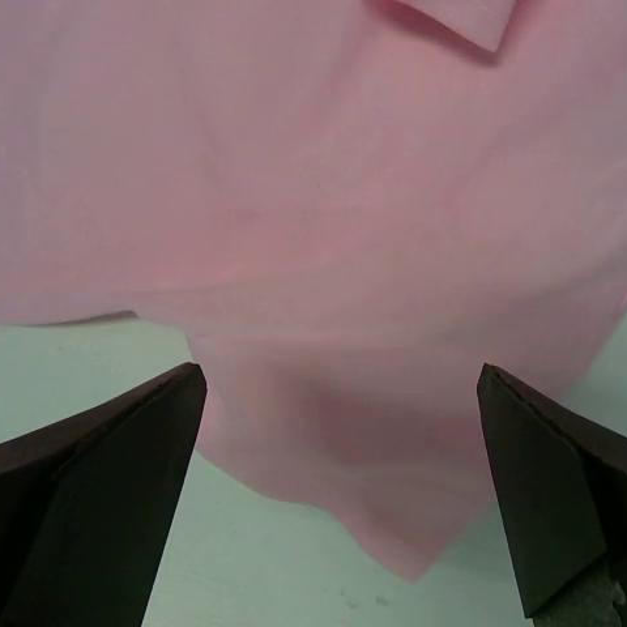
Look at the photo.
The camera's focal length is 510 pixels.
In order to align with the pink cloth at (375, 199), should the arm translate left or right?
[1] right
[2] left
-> [1] right
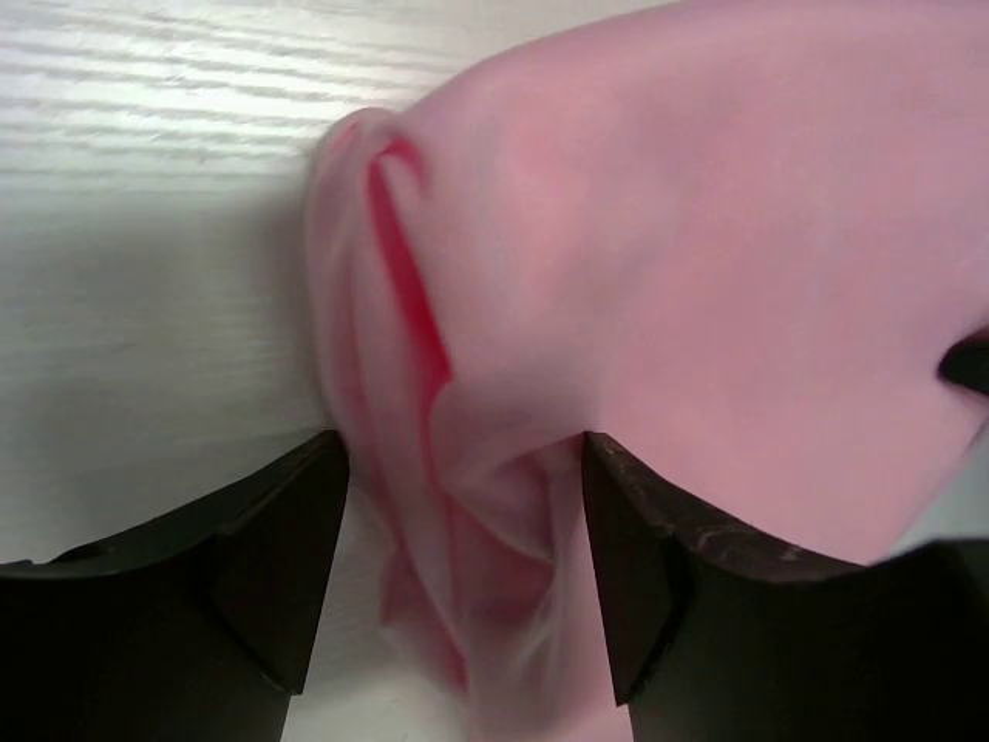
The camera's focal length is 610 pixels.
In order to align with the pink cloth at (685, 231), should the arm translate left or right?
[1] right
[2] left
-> [1] right
